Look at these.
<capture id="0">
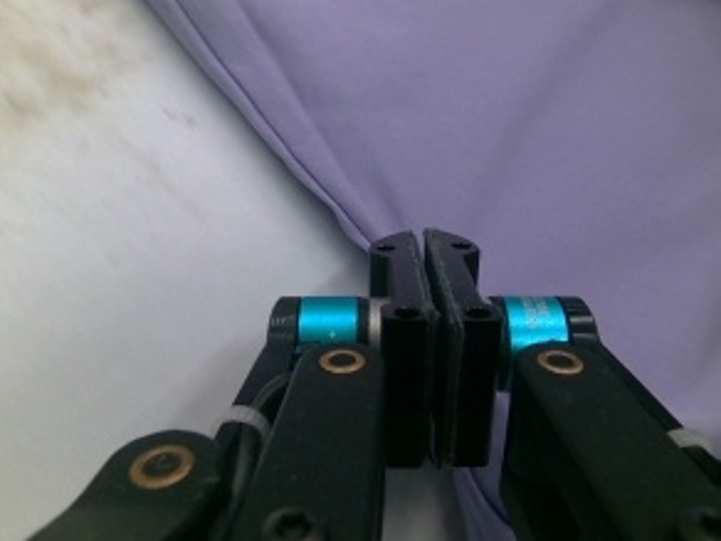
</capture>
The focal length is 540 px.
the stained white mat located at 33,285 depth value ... 10 centimeters
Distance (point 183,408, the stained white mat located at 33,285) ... 4 centimeters
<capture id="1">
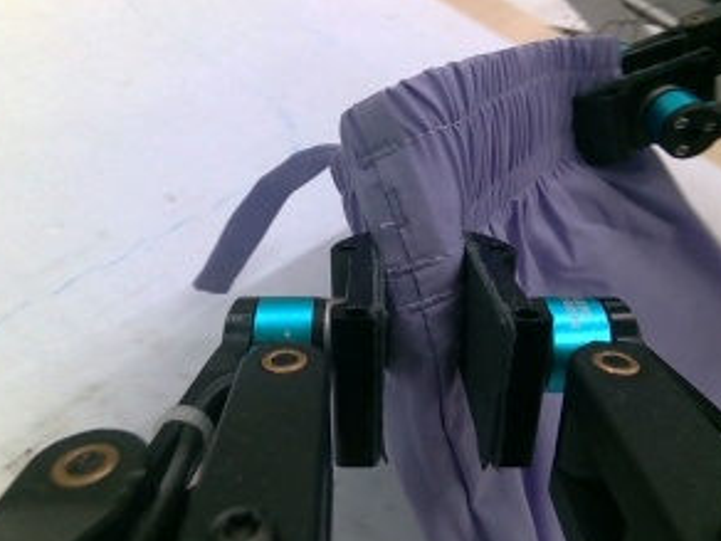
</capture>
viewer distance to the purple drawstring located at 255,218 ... 20 centimeters
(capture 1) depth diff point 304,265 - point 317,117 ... -6 centimeters
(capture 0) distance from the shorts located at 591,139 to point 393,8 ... 7 centimeters
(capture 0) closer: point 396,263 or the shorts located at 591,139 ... Point 396,263
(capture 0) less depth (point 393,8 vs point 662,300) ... Point 662,300
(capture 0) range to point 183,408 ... 9 centimeters
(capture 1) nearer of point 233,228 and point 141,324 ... Point 141,324
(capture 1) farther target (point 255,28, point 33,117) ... Point 255,28
